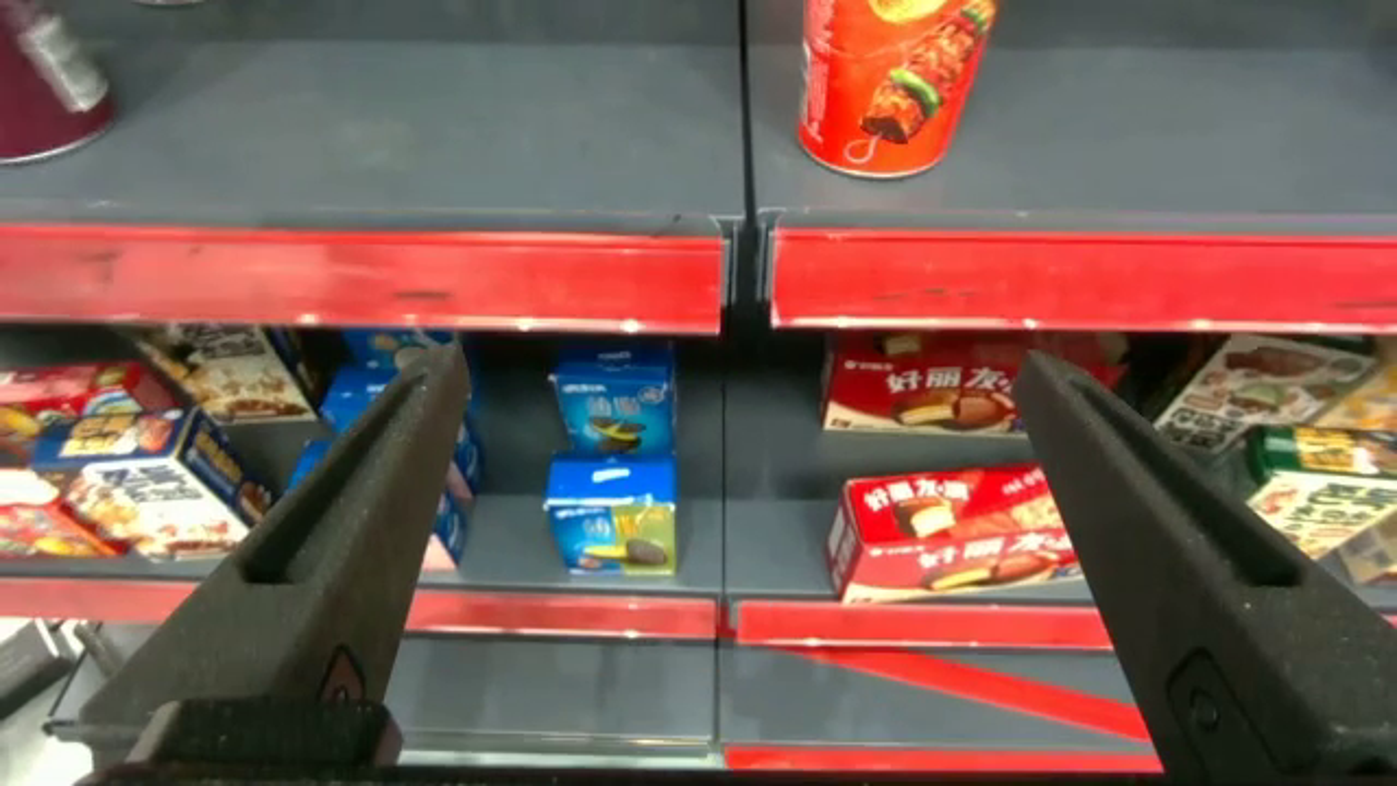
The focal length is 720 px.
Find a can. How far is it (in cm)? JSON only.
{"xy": [889, 51], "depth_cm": 25.3}
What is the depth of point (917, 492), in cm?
52.5
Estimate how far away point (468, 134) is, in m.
0.321
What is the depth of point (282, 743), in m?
0.061
